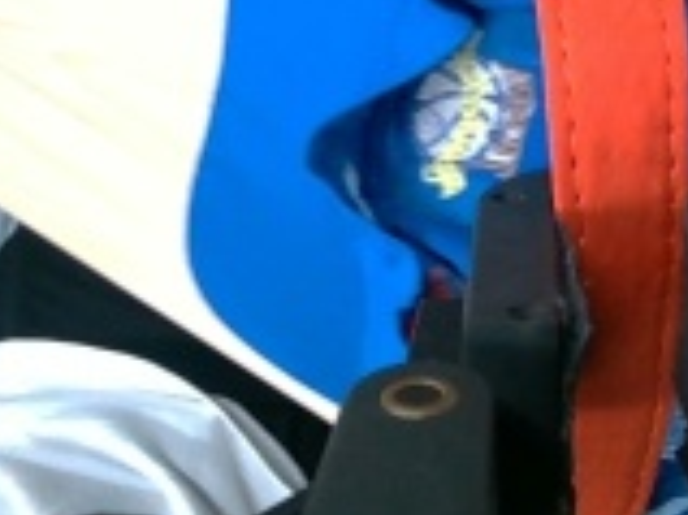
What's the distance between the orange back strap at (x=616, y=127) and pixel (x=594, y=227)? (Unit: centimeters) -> 1.1 centimeters
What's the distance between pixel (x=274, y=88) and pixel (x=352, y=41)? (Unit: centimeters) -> 3.4 centimeters
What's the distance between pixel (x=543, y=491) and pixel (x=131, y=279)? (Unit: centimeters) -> 29.8 centimeters
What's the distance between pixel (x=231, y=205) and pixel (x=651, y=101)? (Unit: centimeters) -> 22.8 centimeters
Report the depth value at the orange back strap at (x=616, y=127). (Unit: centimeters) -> 9.1 centimeters
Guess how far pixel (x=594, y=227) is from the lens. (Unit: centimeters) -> 9.4 centimeters
